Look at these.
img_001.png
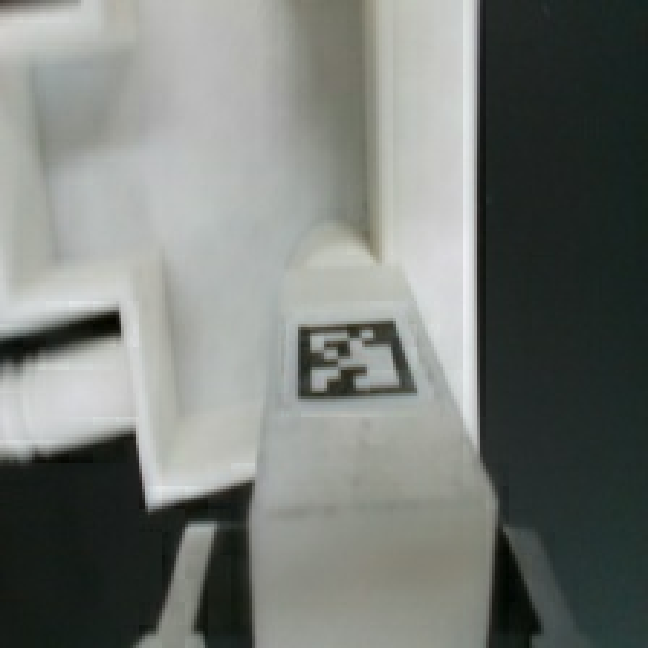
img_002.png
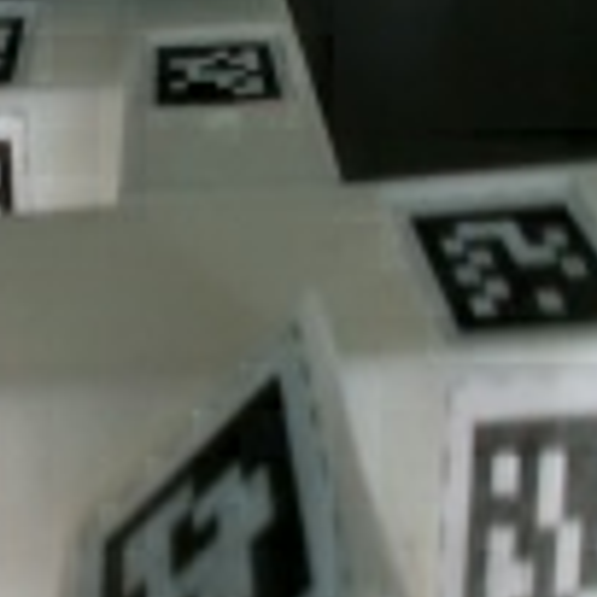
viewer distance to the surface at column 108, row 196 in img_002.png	0.16 m
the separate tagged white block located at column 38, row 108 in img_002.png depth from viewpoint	0.15 m
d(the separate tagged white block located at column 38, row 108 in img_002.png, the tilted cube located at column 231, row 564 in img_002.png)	0.09 m
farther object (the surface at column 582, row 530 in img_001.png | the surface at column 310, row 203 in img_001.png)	the surface at column 582, row 530 in img_001.png
